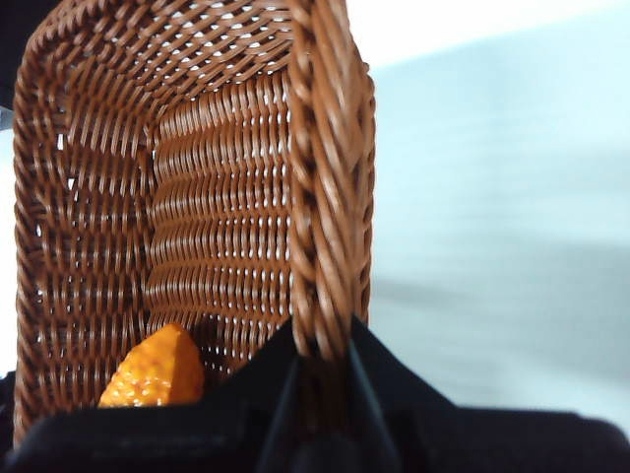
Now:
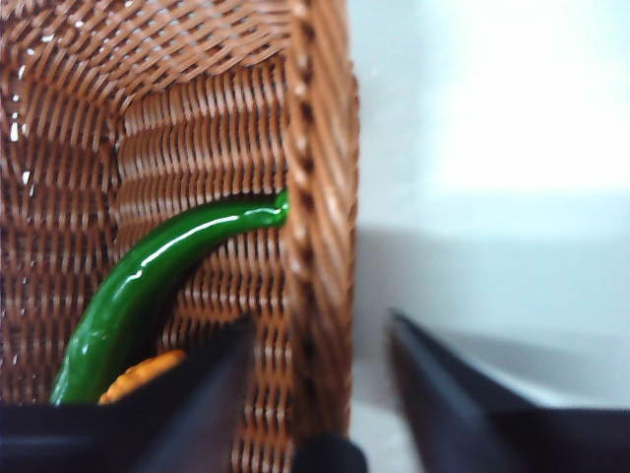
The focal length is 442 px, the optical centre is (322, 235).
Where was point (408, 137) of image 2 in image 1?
[415, 204]
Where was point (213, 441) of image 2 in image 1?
on the gripper
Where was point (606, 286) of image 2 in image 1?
[500, 291]
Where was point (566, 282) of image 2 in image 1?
[481, 287]
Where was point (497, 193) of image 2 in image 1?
[455, 239]
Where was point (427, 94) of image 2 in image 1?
[428, 183]
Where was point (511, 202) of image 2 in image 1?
[461, 244]
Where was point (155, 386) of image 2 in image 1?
on the gripper
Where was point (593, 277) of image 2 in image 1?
[494, 286]
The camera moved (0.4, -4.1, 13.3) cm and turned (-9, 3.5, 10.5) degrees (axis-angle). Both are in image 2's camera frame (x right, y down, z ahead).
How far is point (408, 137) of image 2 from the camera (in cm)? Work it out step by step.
In image 1: (415, 204)
Lens distortion: small
Corrected for the turn = (415, 204) rotated by (9, -3.5, -10.5) degrees = (376, 120)
Disparity in x = 376 - 408 = -32 px
Pixels from centre = 376 - 322 = 54 px
Depth = (focal length * move right - pixels from centre * move ahead) / disparity = (442 * 0.4 - 54 * 13.3) / (-32) = (176.8 - 718.2) / (-32) = -541.4 / (-32) = 16.9 cm
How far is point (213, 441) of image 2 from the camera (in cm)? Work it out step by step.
In image 1: it moves with the camera, so can't triangulate
Depth by eye ≈ 9.3 cm
